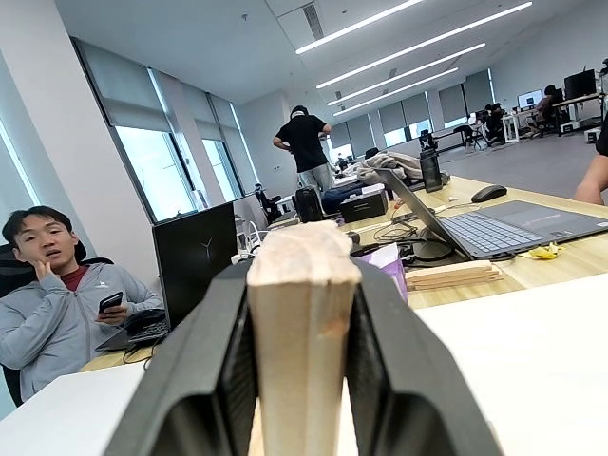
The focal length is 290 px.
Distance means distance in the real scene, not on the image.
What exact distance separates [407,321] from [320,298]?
0.065 ft

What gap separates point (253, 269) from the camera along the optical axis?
2.88 inches

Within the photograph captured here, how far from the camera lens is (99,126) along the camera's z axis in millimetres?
1745

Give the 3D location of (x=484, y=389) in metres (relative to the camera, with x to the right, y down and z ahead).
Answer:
(0.177, 0.140, 0.281)

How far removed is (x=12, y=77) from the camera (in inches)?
51.73

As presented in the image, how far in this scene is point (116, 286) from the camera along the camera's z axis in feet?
3.884

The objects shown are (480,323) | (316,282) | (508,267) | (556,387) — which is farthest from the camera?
(508,267)

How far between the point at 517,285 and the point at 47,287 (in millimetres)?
1356

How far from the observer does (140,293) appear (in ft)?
4.135

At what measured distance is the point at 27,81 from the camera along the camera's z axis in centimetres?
138.2

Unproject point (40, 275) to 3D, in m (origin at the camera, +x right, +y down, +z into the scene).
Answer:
(-0.928, 0.104, 1.014)

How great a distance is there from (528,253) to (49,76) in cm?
219.9

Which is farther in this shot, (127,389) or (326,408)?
(127,389)

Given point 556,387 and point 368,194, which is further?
point 368,194

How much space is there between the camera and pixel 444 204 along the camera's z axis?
1049mm

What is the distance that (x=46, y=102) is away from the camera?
1456 mm

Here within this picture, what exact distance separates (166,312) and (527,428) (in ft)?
2.045

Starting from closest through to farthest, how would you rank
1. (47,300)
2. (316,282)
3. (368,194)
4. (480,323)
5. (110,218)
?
(316,282) → (480,323) → (47,300) → (368,194) → (110,218)

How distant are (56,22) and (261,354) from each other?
2.467 m

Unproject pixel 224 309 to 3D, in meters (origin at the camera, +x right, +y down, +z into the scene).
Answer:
(-0.018, 0.015, 0.068)

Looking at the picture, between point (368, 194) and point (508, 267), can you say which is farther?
point (368, 194)

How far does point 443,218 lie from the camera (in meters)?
0.885

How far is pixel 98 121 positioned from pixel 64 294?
1246 millimetres
